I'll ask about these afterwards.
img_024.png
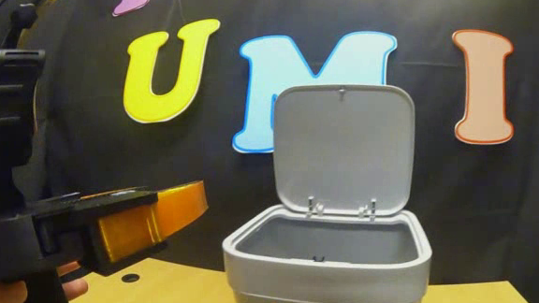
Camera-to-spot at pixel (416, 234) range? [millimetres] 274
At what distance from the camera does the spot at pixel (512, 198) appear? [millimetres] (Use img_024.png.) 501
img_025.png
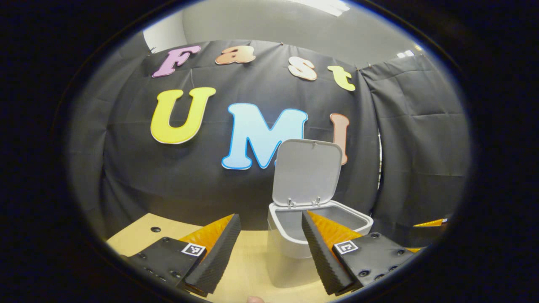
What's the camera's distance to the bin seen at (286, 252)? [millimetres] 182
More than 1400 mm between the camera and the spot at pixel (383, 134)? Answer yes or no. No.
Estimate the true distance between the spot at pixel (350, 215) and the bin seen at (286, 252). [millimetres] 194
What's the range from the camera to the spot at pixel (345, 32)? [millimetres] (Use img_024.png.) 600
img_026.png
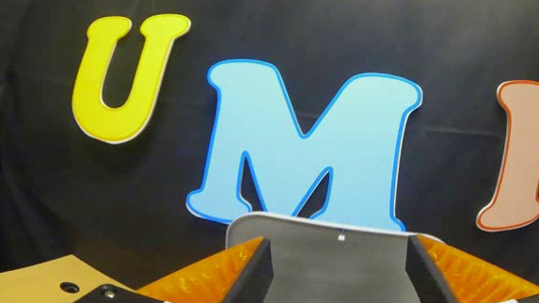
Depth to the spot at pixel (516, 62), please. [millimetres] 346
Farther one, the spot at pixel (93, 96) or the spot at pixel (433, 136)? spot at pixel (93, 96)
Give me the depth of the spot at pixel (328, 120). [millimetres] 422
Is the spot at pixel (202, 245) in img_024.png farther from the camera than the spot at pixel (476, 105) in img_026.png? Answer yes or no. Yes.
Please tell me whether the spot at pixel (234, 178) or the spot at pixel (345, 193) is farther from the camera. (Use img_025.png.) spot at pixel (345, 193)
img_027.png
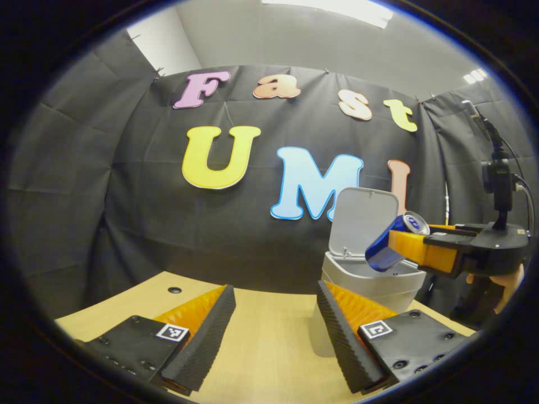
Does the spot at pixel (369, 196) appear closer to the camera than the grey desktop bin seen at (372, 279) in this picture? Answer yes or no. No.
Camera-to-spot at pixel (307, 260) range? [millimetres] 714
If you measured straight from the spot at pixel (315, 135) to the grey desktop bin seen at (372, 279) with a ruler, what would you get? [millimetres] 722
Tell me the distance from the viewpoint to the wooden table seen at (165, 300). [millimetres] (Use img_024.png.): 584
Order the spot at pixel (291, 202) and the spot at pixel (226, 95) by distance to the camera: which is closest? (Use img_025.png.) spot at pixel (291, 202)
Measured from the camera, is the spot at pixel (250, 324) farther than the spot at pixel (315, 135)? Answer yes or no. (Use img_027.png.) No.
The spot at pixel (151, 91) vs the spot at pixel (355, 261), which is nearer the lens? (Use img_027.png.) spot at pixel (355, 261)
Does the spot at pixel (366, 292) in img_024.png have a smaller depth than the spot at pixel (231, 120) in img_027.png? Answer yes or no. Yes.
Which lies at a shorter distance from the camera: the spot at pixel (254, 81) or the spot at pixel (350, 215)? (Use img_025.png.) spot at pixel (350, 215)
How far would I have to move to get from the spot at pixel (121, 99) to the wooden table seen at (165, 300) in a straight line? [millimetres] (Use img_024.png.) 613
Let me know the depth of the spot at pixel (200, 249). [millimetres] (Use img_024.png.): 740
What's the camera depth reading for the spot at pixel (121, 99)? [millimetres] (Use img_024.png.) 789
